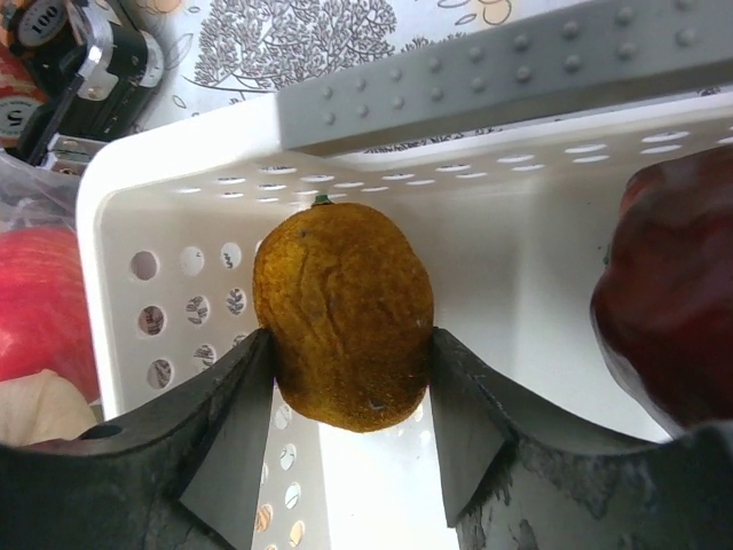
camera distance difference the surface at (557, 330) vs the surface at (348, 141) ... 6.3 centimeters
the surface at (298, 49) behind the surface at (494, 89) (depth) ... 10.9 centimeters
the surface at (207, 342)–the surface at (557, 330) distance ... 10.6 centimeters
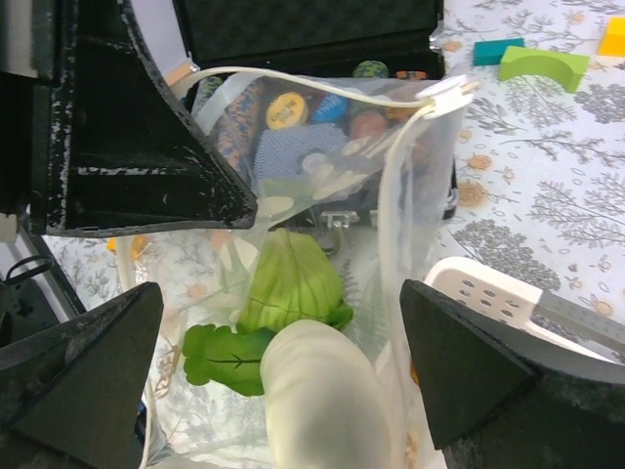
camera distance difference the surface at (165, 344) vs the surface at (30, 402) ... 32.1 centimeters
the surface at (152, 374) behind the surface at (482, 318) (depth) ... 27.1 centimeters
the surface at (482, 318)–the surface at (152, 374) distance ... 34.9 centimeters
